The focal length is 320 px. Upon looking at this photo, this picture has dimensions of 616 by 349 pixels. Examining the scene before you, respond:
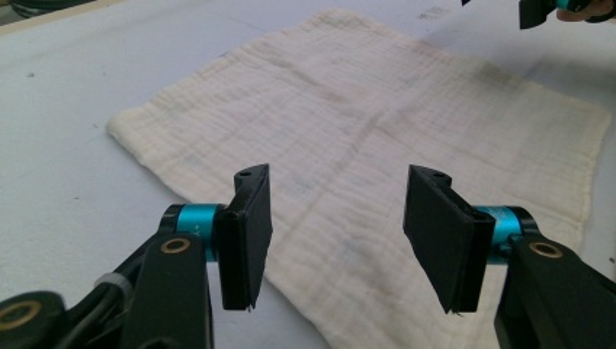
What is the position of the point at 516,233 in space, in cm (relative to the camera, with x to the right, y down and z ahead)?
(4.9, 1.4, 7.4)

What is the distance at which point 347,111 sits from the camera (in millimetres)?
250

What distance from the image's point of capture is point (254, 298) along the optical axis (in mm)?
81

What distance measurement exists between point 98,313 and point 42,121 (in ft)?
0.77

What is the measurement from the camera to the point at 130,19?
0.34 metres

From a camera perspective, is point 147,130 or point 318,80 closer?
point 147,130

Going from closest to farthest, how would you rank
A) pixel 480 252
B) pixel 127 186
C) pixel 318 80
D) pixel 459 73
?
pixel 480 252 → pixel 127 186 → pixel 318 80 → pixel 459 73

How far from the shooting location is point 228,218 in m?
0.07

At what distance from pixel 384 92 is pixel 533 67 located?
170mm

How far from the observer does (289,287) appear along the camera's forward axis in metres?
0.15

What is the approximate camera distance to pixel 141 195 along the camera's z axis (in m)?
0.18

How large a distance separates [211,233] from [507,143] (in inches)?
9.31

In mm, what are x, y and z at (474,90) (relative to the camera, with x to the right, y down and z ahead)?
(148, -75, 280)

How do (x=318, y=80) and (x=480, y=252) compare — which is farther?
(x=318, y=80)

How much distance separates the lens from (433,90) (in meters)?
0.28

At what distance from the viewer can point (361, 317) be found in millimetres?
146

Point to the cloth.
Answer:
(378, 124)

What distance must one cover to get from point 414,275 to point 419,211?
82mm
